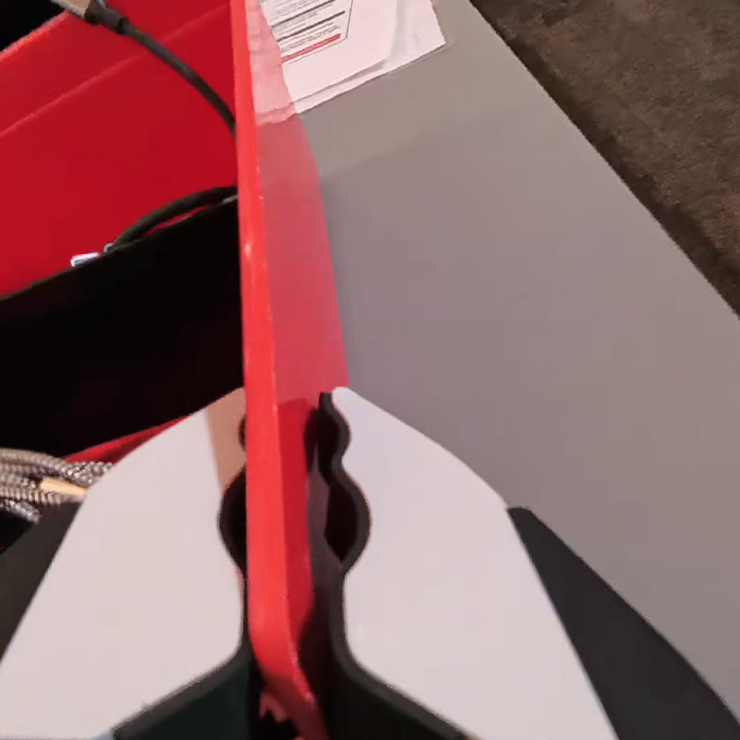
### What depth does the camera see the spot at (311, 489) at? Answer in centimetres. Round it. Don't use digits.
twelve centimetres

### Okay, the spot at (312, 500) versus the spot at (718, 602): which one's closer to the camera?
the spot at (312, 500)

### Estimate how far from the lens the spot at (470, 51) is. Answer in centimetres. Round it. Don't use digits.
thirty-five centimetres

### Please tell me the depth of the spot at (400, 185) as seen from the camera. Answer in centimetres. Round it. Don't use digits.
thirty centimetres

